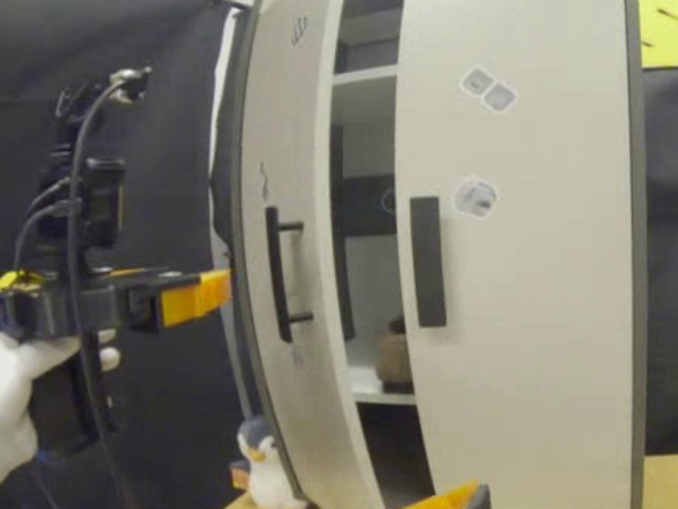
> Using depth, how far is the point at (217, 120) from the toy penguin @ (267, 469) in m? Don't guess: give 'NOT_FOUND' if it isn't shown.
That's roughly 1.026 m.
